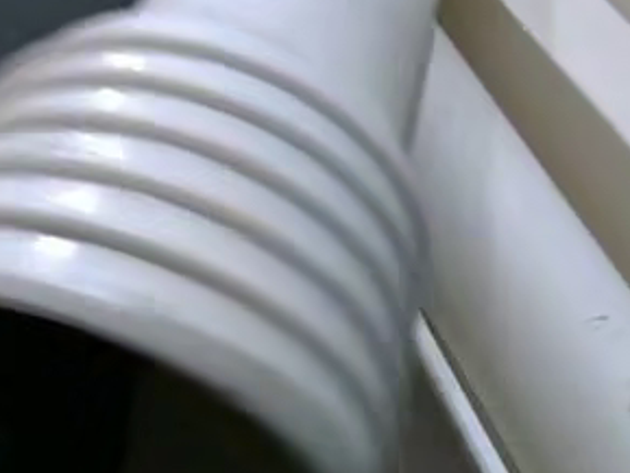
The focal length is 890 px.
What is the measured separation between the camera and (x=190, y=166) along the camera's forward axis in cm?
6.4

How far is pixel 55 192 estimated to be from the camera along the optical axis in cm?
6.3

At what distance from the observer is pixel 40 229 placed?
0.204 ft

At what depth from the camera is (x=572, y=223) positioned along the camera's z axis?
0.135 meters

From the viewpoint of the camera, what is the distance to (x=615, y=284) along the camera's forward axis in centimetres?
12.7

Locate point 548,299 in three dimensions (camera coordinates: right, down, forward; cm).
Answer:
(3.3, 0.9, 12.2)

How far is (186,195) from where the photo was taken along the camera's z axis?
62 mm

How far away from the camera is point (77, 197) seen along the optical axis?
6.3cm

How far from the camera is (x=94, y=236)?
0.062 meters

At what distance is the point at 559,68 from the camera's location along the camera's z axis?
162mm

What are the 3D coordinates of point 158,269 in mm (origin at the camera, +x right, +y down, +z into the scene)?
(-11, 2, 61)
